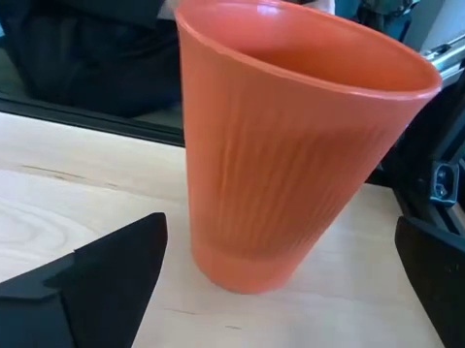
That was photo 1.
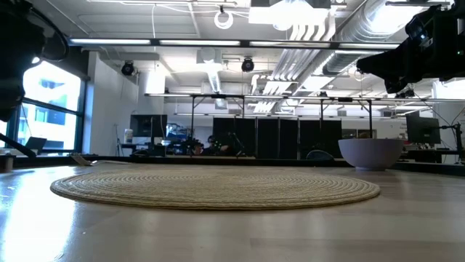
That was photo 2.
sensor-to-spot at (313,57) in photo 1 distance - 138 mm.
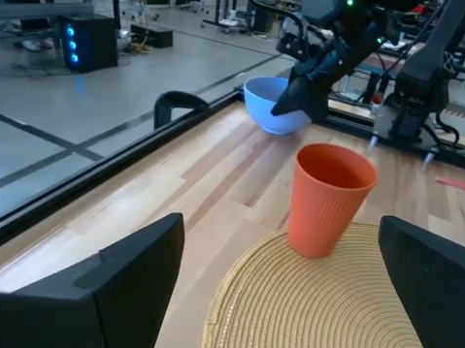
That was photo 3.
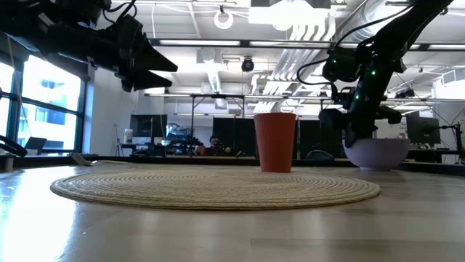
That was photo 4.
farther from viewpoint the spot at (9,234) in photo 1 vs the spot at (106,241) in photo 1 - The spot at (9,234) in photo 1.
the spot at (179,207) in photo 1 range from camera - 206 mm.
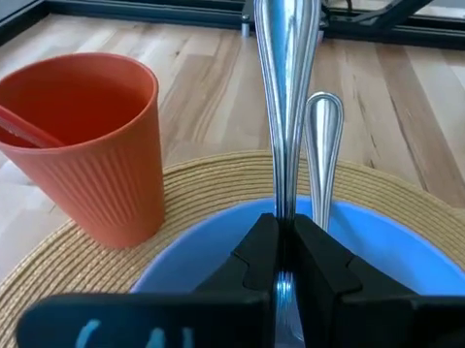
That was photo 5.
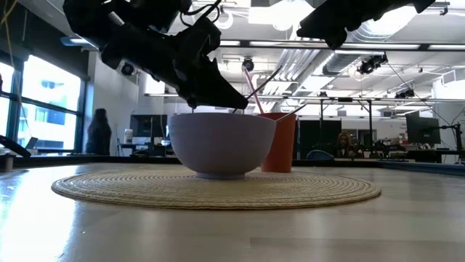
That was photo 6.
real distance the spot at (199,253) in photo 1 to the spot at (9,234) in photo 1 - 103 mm.
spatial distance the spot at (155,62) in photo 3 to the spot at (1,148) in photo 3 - 2351 mm.
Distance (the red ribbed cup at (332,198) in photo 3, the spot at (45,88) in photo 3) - 3327 mm.
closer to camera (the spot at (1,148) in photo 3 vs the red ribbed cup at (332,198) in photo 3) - The red ribbed cup at (332,198) in photo 3.
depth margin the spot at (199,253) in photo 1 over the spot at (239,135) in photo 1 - 66 mm.
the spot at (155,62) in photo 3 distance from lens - 4025 mm.
